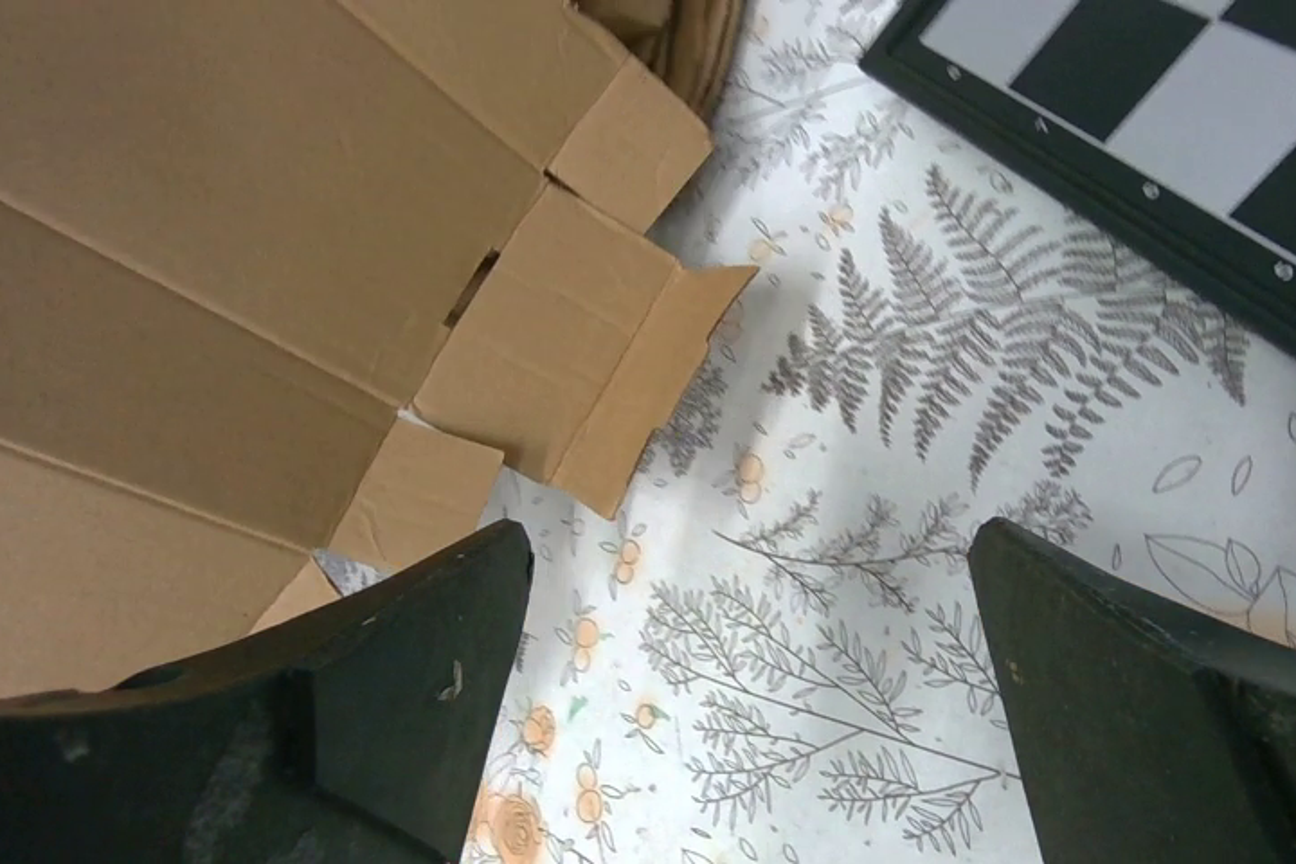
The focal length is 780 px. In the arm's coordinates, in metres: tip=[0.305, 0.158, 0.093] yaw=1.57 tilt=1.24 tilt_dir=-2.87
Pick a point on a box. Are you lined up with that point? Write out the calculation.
Box: pixel (272, 162)
Going straight down, the gripper lands at: (942, 573)
Error right in the image ≈ -0.115 m
Error up in the image ≈ 0.101 m
Image right, in the arm's axes = (cos(yaw), sin(yaw)) = (cos(1.57), sin(1.57)) = (0.001, 1.000)
Image up, in the arm's axes = (-sin(yaw), cos(yaw)) = (-1.000, 0.001)
Move = error right × image right + error up × image up = -0.115 × (0.001, 1.000) + 0.101 × (-1.000, 0.001) = (-0.101, -0.115) m
Target = tip + move = (0.305, 0.158) + (-0.101, -0.115) = (0.204, 0.043) m
Distance to move = √((-0.101)² + (-0.115)²) = 0.153 m
Lined up (within 0.02 m)? 0.153 ≥ 0.02, so no
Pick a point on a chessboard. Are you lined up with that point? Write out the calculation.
Chessboard: pixel (1269, 134)
Going straight down, the gripper lands at: (942, 573)
Error right in the image ≈ 0.093 m
Error up in the image ≈ 0.087 m
Image right, in the arm's axes = (cos(yaw), sin(yaw)) = (cos(1.57), sin(1.57)) = (0.001, 1.000)
Image up, in the arm's axes = (-sin(yaw), cos(yaw)) = (-1.000, 0.001)
Move = error right × image right + error up × image up = 0.093 × (0.001, 1.000) + 0.087 × (-1.000, 0.001) = (-0.087, 0.093) m
Target = tip + move = (0.305, 0.158) + (-0.087, 0.093) = (0.218, 0.251) m
Distance to move = √((-0.087)² + 0.093²) = 0.127 m
Lined up (within 0.02 m)? 0.127 ≥ 0.02, so no
